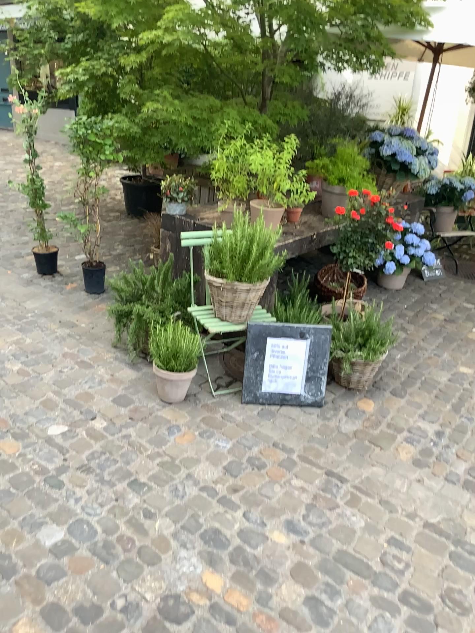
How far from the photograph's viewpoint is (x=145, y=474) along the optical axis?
7.18 ft

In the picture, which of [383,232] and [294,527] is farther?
[383,232]

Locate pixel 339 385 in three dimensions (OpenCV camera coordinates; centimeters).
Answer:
(59, 44, 304)

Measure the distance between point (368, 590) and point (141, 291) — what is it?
82.4 inches

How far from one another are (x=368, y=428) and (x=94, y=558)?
1.50 metres

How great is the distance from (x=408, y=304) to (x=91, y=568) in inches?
131

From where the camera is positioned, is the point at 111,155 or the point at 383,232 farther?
the point at 111,155

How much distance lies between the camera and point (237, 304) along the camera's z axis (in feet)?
9.14

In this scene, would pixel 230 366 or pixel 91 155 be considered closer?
pixel 230 366

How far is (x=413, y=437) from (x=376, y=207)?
1306 mm

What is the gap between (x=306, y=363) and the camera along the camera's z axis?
2818 millimetres

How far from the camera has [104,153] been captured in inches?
148

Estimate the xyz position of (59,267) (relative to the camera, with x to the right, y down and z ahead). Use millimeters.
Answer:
(-1534, -368, 4555)

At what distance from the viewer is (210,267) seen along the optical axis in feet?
9.02

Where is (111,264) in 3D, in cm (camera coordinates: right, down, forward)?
(-110, -39, 461)

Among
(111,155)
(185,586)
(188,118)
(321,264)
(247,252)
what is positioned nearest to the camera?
(185,586)

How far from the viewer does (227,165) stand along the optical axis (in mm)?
3168

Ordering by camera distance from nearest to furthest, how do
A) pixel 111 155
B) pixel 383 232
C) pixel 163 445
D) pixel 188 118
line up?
pixel 163 445 < pixel 383 232 < pixel 188 118 < pixel 111 155

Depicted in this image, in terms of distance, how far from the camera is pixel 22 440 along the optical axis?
91.0 inches

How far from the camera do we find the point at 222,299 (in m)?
2.83

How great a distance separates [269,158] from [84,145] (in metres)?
1.58

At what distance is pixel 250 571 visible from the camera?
5.88ft

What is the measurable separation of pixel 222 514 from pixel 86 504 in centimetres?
52
